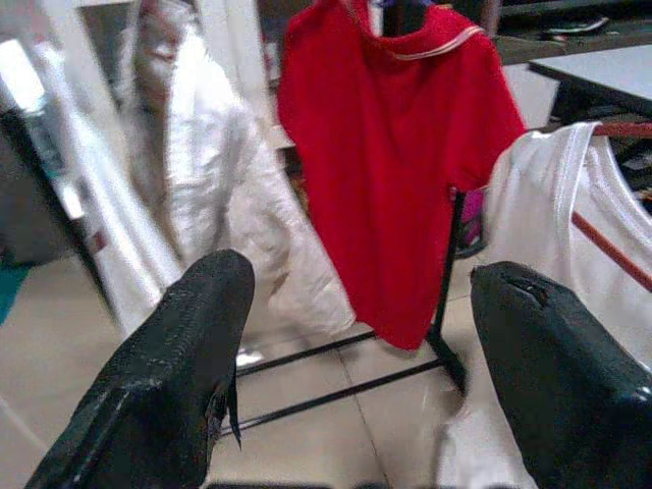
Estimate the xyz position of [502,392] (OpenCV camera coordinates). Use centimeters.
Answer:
(3.6, 3.1, 8.6)

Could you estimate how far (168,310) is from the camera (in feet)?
0.236

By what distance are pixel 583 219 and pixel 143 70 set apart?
0.527 m

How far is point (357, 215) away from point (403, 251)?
0.104 metres

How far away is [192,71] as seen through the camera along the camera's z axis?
451mm

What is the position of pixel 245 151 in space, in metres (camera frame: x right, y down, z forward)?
(-0.100, -0.112, 0.483)

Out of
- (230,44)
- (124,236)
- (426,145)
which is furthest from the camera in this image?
(230,44)

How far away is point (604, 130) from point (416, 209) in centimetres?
36.5

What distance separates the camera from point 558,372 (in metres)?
0.067

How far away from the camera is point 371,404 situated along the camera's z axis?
93.5 centimetres

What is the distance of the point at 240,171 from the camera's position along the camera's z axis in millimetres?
494

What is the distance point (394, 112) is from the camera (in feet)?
1.982

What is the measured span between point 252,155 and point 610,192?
36.1 centimetres

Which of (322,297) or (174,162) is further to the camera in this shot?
(322,297)

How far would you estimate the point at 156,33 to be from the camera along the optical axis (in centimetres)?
48.3

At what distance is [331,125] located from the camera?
652 millimetres

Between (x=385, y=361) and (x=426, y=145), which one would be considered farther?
(x=385, y=361)

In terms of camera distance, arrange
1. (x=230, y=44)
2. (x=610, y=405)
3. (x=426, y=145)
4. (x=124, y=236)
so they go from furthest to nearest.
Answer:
1. (x=230, y=44)
2. (x=426, y=145)
3. (x=124, y=236)
4. (x=610, y=405)

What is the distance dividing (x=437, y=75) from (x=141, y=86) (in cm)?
39.5

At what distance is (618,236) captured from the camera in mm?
326

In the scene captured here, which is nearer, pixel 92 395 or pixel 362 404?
pixel 92 395

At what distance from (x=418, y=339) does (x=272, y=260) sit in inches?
16.46

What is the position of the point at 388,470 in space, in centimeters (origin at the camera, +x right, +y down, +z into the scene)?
(12.0, 45.8, 83.5)
